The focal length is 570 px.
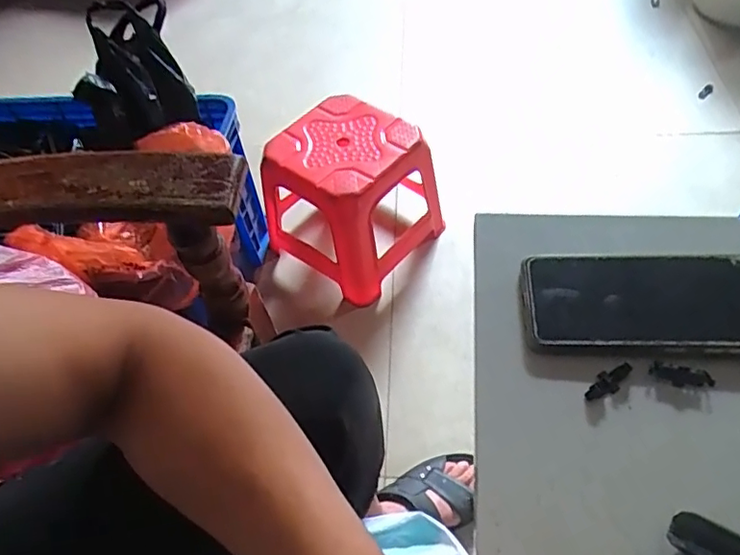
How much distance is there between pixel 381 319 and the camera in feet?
3.39

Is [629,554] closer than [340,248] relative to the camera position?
Yes

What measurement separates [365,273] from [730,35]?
1.11 meters

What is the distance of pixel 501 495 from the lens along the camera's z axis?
12.82 inches

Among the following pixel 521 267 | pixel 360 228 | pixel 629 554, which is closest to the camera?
pixel 629 554

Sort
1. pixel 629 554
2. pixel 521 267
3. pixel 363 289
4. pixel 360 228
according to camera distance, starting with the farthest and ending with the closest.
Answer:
1. pixel 363 289
2. pixel 360 228
3. pixel 521 267
4. pixel 629 554

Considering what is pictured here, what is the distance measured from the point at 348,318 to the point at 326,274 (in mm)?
99

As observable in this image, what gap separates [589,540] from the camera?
30.7 centimetres

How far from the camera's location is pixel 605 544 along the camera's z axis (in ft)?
1.00

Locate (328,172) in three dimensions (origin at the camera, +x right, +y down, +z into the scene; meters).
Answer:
(-0.068, -0.172, 0.932)

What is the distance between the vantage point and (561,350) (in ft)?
1.21

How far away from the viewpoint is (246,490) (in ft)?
0.97

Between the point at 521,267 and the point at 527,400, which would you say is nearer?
the point at 527,400

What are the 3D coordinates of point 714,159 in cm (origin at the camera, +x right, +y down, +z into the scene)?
(76.1, -26.0, 125.6)

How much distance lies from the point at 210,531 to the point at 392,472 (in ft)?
1.85

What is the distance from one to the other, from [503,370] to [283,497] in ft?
0.55

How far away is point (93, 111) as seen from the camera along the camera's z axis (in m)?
0.96

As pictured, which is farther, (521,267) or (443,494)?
(443,494)

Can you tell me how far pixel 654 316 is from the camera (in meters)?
0.38

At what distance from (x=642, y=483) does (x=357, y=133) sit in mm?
772

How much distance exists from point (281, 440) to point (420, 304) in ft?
2.53

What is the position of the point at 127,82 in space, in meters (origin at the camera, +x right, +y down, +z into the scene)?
(-0.405, -0.326, 0.949)

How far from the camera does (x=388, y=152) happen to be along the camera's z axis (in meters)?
0.95
